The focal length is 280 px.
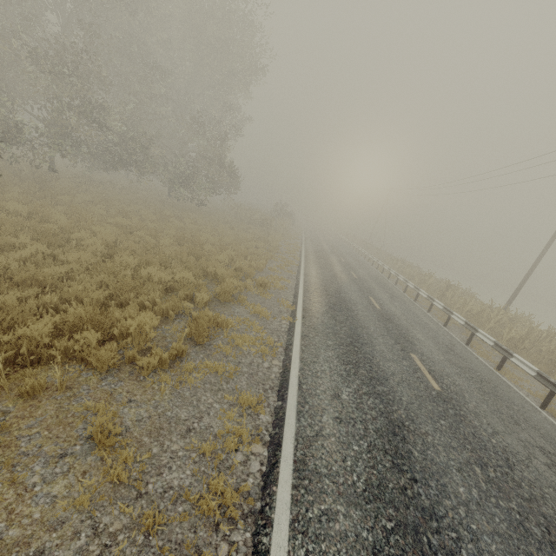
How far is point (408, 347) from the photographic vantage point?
903 centimetres

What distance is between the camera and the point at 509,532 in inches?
144

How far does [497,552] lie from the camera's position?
3359 mm

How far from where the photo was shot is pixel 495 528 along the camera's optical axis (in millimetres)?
3656

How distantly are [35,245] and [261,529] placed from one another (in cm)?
842

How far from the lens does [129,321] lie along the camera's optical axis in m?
5.02

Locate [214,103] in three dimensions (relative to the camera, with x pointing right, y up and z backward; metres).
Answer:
(-6.17, 16.83, -26.86)

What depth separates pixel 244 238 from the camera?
1812 centimetres

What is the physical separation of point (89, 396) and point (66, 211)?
11349mm

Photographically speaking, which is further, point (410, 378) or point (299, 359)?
point (410, 378)

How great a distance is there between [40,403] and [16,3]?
76.6 feet

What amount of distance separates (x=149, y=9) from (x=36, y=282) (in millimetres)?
19645

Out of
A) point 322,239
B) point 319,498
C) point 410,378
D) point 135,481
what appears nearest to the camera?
point 135,481

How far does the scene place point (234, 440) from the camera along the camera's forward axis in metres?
3.83

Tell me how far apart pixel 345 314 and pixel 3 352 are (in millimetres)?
9088

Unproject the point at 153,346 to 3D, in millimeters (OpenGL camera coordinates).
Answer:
(-2249, -1230, -5016)

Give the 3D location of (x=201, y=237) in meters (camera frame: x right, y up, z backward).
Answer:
(-3.97, 2.11, -14.52)

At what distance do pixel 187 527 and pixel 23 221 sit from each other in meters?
10.9

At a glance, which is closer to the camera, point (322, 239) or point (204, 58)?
point (204, 58)

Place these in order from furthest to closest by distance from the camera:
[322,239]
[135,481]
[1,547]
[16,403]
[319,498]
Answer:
[322,239]
[16,403]
[319,498]
[135,481]
[1,547]

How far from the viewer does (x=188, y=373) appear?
16.2ft

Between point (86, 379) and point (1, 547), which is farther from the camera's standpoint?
point (86, 379)

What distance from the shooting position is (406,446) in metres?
4.62
